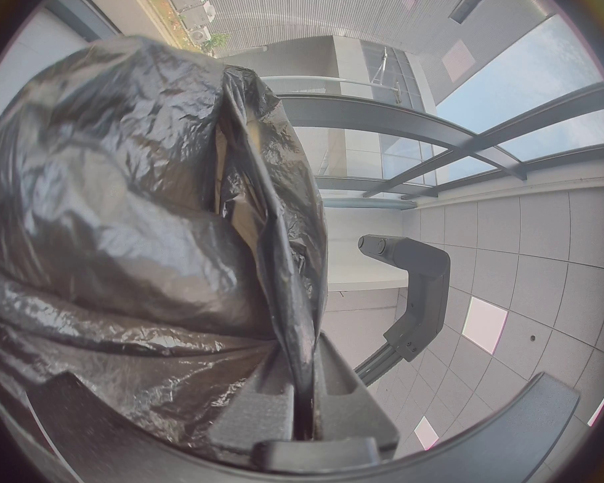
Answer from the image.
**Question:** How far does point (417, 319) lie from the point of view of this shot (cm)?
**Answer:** Approximately 22.9 cm.

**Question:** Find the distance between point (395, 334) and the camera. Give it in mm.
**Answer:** Approximately 248 mm.

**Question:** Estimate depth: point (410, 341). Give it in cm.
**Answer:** Approximately 22.8 cm.

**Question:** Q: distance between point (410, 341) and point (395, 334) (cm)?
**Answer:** Approximately 2.7 cm.

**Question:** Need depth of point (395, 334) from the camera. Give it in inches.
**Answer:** Approximately 9.7 in.

